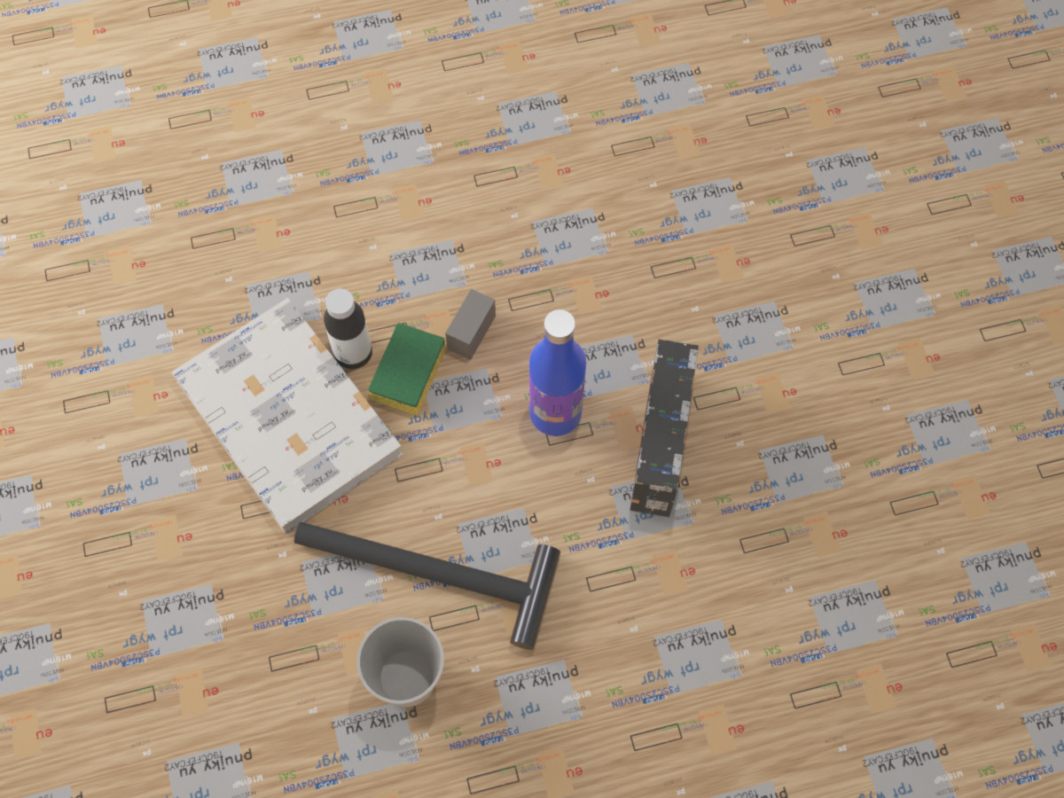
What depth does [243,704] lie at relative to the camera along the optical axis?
1.490 m

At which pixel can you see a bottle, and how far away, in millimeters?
(557, 377), 1468 millimeters

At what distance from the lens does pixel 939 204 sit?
1.725 metres

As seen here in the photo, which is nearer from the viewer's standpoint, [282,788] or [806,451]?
[282,788]

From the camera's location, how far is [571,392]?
1.500 metres

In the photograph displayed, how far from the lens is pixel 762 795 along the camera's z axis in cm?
145.4

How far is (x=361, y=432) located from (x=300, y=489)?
0.306 ft

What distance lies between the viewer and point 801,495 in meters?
1.580

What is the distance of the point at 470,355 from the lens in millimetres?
1633

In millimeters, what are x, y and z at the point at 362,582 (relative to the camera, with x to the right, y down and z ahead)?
(-184, 199, 1541)

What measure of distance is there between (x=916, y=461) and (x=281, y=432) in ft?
2.337

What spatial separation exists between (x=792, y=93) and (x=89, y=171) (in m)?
0.879

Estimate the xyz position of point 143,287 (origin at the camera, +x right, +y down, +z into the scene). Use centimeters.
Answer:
(-46.1, -13.2, 168.0)

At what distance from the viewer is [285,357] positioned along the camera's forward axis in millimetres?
1614

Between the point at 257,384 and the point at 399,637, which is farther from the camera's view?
the point at 257,384

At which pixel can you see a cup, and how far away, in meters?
(401, 661), 1.504 meters

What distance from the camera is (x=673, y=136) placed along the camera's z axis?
5.781ft

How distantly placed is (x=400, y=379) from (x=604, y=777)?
1.602 feet

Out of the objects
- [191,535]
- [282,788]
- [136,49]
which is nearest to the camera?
[282,788]
